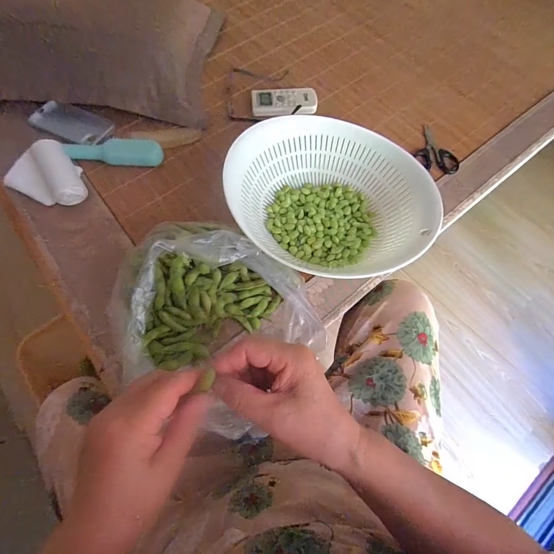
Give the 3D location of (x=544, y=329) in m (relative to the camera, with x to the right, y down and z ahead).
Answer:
(0.755, 0.150, 0.872)

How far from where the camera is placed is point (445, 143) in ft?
1.844

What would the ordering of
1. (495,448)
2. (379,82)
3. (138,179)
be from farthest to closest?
1. (495,448)
2. (379,82)
3. (138,179)

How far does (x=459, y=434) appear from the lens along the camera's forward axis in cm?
81.6

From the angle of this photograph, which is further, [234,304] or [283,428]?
[234,304]

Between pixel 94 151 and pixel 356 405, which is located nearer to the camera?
pixel 356 405

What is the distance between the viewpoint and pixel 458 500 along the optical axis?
0.259 meters

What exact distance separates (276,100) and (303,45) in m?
0.218

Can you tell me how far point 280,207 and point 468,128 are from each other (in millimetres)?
401

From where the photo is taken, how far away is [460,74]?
65.5 centimetres

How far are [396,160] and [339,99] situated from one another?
24.4cm

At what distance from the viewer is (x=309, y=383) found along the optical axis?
235mm

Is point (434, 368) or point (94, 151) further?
point (94, 151)

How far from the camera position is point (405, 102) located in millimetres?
610

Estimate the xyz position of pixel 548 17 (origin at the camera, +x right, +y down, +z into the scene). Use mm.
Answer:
(615, -587, 699)

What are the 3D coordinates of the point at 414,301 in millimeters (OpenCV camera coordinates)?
(201, 36, 449)

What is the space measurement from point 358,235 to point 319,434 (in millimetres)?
305

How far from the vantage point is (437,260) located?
3.112 ft

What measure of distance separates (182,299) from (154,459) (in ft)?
0.690

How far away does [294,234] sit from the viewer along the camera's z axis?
1.492 ft

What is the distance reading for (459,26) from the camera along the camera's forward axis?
690 mm

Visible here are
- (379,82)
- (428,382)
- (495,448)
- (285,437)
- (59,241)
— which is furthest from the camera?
(495,448)

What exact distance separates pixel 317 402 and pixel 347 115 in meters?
0.548
